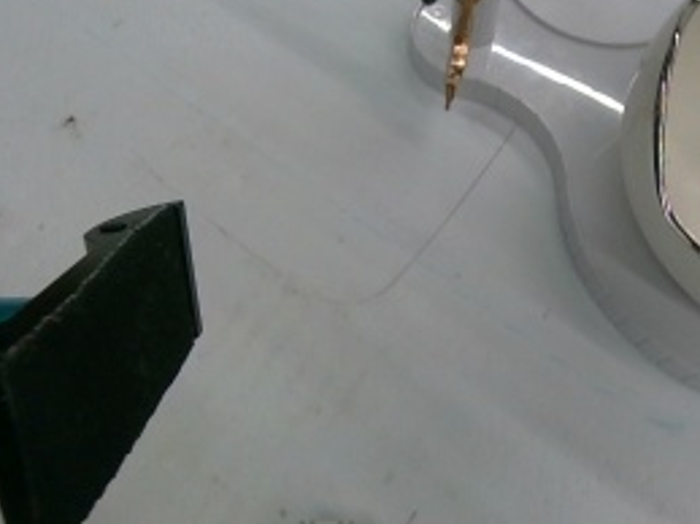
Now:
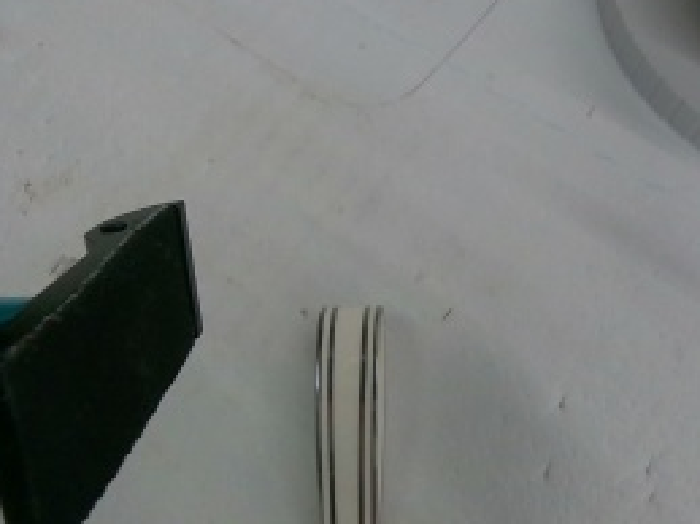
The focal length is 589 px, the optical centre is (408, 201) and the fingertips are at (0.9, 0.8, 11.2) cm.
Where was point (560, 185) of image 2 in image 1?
[517, 388]
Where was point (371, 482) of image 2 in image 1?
out of view
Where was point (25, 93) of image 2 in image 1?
[26, 279]
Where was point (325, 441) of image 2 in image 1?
out of view
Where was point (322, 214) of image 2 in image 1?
[302, 414]
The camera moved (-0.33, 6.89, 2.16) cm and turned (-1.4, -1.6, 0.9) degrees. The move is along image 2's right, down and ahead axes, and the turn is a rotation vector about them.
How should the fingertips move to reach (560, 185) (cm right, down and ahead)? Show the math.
Match in image 1: (517, 388)
Lens distortion: small
Without the rotation = (517, 388) rotated by (1.4, 1.6, -0.9) degrees = (536, 371)
Parallax in y = 371 − 185 = 186 px
Pixels from centre = 371 − 201 = 170 px
Depth = (focal length × move down − pixels from centre × move ahead) ÷ parallax = (589 × 6.89 − 170 × 2.16) ÷ 186 = (4058.21 − 367.2) ÷ 186 = 3691.01 ÷ 186 = 19.8 cm
Right of the camera = (x − centre x) × depth ÷ focal length = (560 − 408) × 19.8 ÷ 589 = 5.1 cm
Down from the camera = (y − centre y) × depth ÷ focal length = (185 − 201) × 19.8 ÷ 589 = -0.5 cm
From the fingertips = (right, down, depth) − fingertips = (5.1, -0.5, 19.8) − (0.9, 0.8, 11.2) = (4.2, -1.3, 8.6) cm
Between the fingers? no
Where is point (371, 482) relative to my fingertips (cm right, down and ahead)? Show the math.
Match in image 1: out of view, so can't triangulate
Depth ≈ 16.1 cm
Right of the camera = (x − centre x) × depth ÷ focal length = (371 − 408) × 16.1 ÷ 589 = -1.0 cm
Down from the camera = (y − centre y) × depth ÷ focal length = (482 − 201) × 16.1 ÷ 589 = 7.7 cm
From the fingertips = (right, down, depth) − fingertips = (-1.0, 7.7, 16.1) − (0.9, 0.8, 11.2) = (-1.9, 6.9, 4.9) cm
Between the fingers? no
